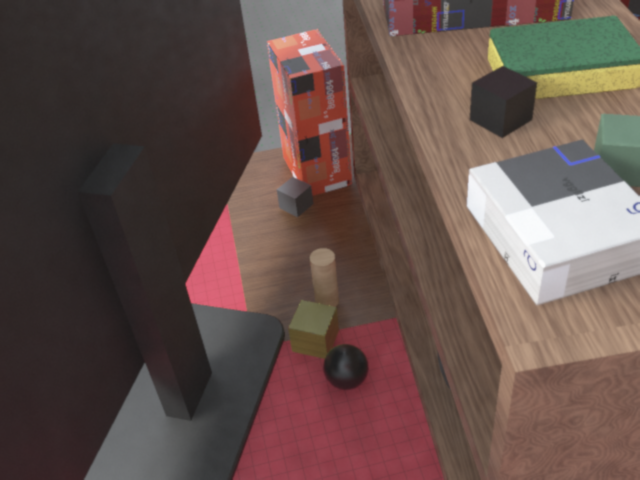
**Question:** need distance the box seen at [559, 219] to the cylinder seen at [324, 277]
Use cm. Number only.
**Answer:** 37.5

**Question:** I'm wondering how far the point at [375, 241] is from the point at [387, 28]. Use cm. Number only.
**Answer:** 27.4

**Question:** Estimate the true distance between the ball seen at [345, 367] and the point at [601, 292]. Use cm. Number only.
**Answer:** 32.1

**Question:** whether the cylinder seen at [324, 277] is farther from the viewer than the box seen at [559, 219]
Yes or no?
**Answer:** Yes.

**Question:** In terms of distance to the camera, which is greater: the sponge seen at [569, 55] or the ball seen at [345, 367]?
**Answer:** ball

**Question:** How far away does the point at [444, 421] sit from the point where this was shot? Use cm. Number only.
**Answer:** 66.3

